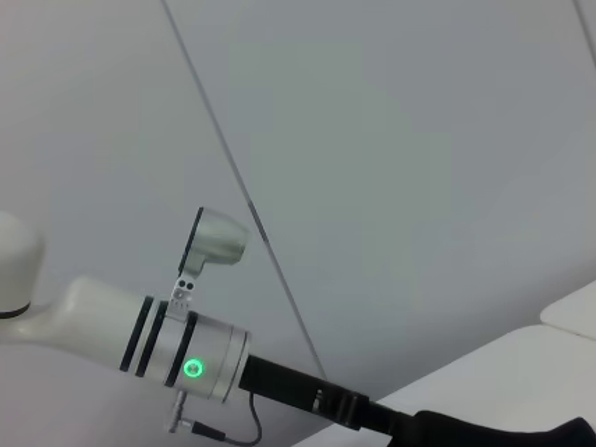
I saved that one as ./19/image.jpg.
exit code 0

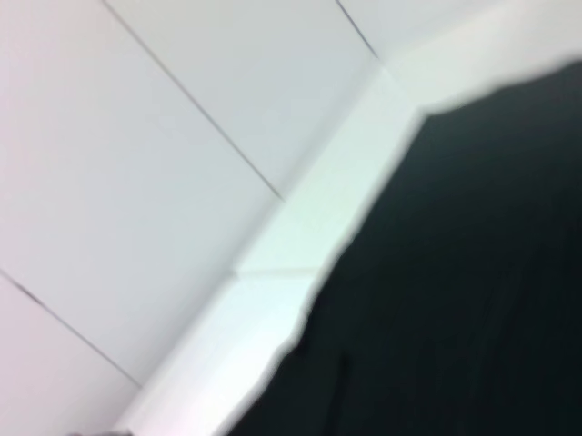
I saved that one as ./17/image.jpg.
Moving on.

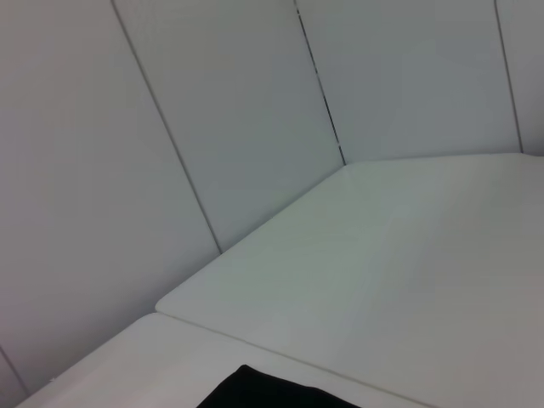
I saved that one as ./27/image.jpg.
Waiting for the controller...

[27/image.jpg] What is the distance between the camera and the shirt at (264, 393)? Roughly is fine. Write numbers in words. Twenty-three inches.
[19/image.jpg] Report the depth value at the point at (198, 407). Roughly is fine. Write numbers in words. Thirty-four inches.
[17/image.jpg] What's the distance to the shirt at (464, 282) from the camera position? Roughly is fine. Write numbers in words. Twenty inches.
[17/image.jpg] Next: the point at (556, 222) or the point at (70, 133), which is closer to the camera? The point at (556, 222).
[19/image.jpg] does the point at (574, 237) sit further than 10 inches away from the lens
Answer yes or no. Yes.
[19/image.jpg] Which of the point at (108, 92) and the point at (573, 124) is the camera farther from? The point at (573, 124).
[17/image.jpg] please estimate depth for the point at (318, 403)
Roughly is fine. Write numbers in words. Twenty-one inches.
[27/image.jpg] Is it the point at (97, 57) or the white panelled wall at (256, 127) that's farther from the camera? The white panelled wall at (256, 127).
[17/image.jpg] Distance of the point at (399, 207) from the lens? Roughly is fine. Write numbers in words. Twenty-eight inches.
